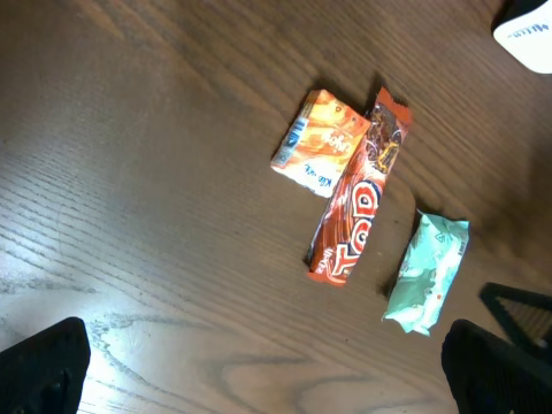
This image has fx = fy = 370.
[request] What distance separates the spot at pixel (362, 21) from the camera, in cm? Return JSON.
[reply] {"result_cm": 31.6}
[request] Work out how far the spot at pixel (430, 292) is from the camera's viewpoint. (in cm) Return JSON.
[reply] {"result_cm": 38.2}
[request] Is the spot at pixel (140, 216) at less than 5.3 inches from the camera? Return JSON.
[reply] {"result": false}
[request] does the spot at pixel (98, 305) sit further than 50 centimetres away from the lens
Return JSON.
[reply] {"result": false}
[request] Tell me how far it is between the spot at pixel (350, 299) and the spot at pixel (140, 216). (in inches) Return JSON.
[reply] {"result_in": 8.6}
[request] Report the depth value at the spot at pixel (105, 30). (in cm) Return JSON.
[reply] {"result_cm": 25.3}
